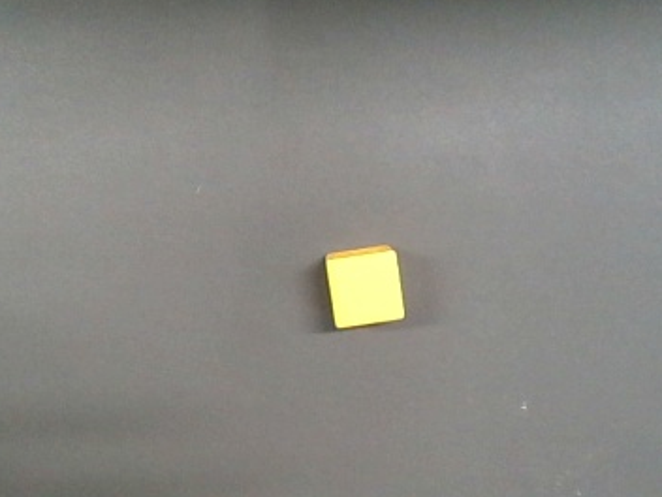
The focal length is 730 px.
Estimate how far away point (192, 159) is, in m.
0.56
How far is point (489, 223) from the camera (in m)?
0.56
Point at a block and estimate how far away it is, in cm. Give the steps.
Position in the image: (363, 275)
Edge pixels: (359, 248), (370, 324)
Apparent size = sqrt((370 - 359)^2 + (324 - 248)^2) = 77 px
True size ≈ 5.5 cm
Distance from the camera = focal length * true size / apparent size = 730 * 5.5 / 77 = 52.1 cm
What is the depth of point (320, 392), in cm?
58.8
